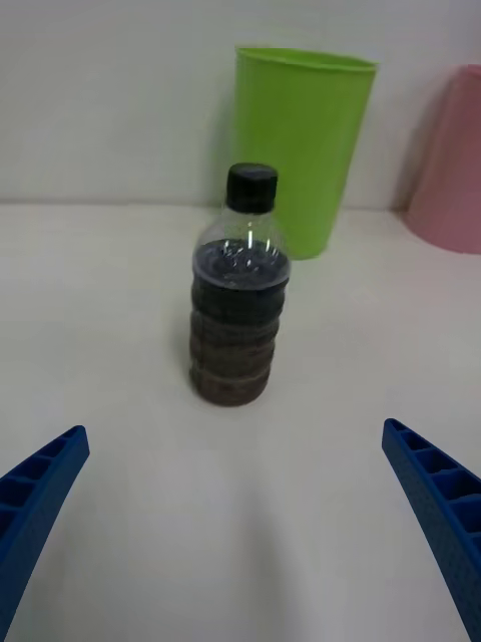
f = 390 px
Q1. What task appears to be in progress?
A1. Apparently, approaching a bottle to grasp it.

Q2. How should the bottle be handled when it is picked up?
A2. It should be gripped gently but securely around its body and kept upright, as it contains liquid.

Q3. How far into the scene is the bottle seen at 238,290, counting from the camera?
A3. roughly 24.9 cm

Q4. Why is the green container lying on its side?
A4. The green container is not lying on its side; it is standing upright.

Q5. Tell me how far into the scene the spot at pixel 463,376 sits, measured from the camera.
A5. roughly 36.5 cm

